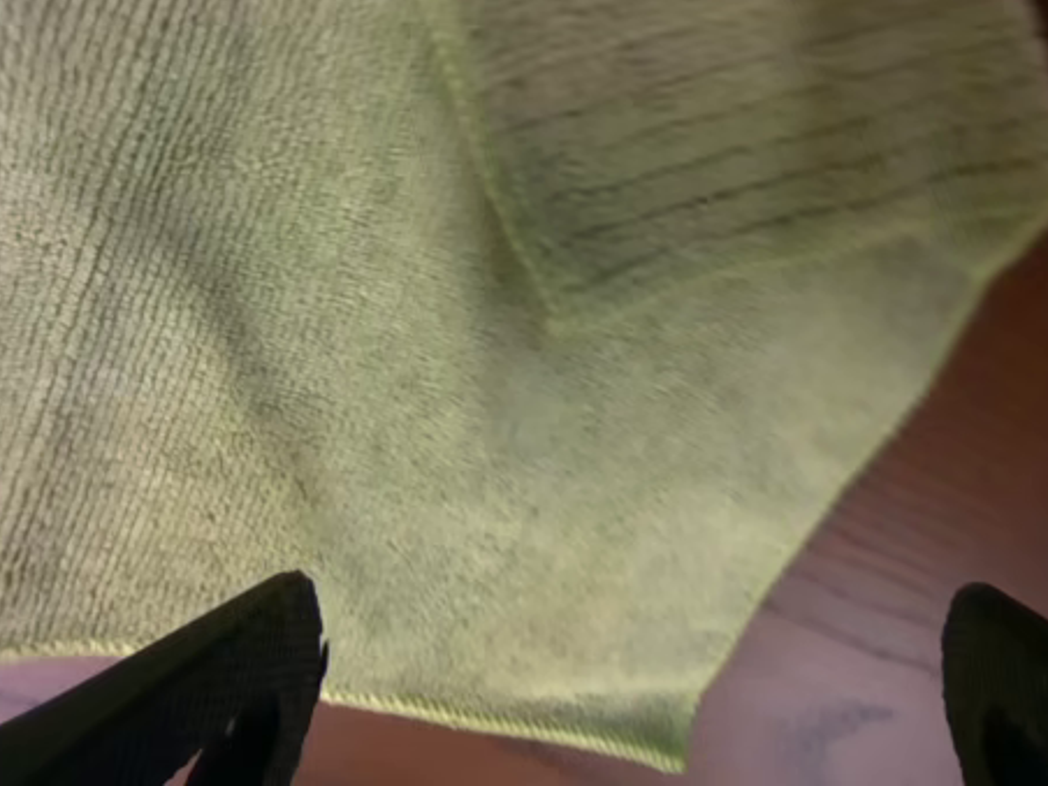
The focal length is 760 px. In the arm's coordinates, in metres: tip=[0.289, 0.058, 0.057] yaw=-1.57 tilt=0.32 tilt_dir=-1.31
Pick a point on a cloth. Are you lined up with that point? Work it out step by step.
Cloth: at (249, 376)
Spot straight below the gripper: (525, 425)
Offset right in the picture ≈ -0.050 m
Offset up in the picture ≈ 0.016 m
Picture right, in the arm's axes = (cos(yaw), sin(yaw)) = (cos(-1.57), sin(-1.57)) = (0.001, -1.000)
Picture up, in the arm's axes = (-sin(yaw), cos(yaw)) = (1.000, 0.001)
Move = offset right * picture right + offset up * picture up = -0.050 * (0.001, -1.000) + 0.016 * (1.000, 0.001) = (0.016, 0.050) m
Goal = tip + move = (0.289, 0.058) + (0.016, 0.050) = (0.305, 0.108) m
Distance to move = sqrt(0.016^2 + 0.050^2) = 0.052 m
Lined up (within 0.02 m)? 0.052 >= 0.02, so no
